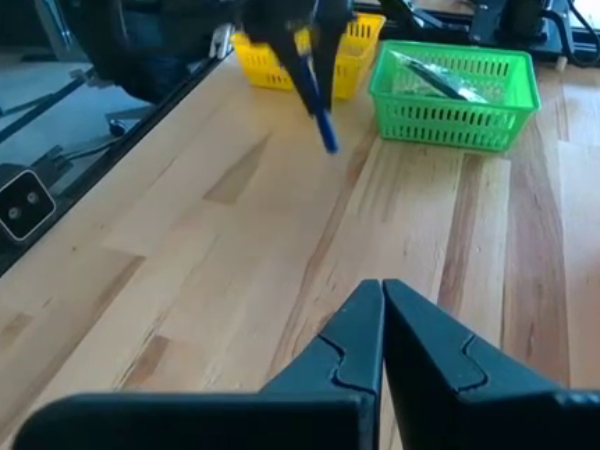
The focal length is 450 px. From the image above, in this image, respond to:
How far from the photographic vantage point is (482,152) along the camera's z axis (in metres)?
0.42

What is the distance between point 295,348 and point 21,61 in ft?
9.34

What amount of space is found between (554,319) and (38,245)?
0.39 metres

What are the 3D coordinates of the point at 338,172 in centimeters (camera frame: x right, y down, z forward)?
(3.7, -4.9, 41.9)

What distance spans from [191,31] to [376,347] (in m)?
0.28

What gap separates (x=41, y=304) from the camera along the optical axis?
0.34 metres

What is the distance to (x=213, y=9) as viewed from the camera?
0.29m

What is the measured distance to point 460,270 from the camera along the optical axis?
1.076 feet

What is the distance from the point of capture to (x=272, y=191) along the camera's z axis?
0.41 m

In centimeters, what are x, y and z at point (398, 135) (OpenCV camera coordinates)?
(9.9, -8.9, 44.1)

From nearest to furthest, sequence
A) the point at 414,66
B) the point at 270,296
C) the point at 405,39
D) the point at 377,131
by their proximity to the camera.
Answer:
the point at 270,296 → the point at 414,66 → the point at 377,131 → the point at 405,39

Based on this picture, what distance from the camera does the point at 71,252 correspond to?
1.215 ft

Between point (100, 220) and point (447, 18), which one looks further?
point (447, 18)

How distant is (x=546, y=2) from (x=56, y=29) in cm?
259.7

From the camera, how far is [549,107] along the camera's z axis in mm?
470

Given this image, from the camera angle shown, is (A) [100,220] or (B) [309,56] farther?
(A) [100,220]

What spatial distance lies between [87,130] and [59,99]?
13.48 inches

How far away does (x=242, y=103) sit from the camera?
0.51 meters

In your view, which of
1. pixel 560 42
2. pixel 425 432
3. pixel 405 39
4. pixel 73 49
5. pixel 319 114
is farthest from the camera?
pixel 73 49

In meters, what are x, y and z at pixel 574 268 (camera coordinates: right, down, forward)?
(0.207, 0.033, 0.321)

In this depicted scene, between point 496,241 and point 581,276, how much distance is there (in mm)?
65

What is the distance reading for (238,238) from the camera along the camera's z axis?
368 mm
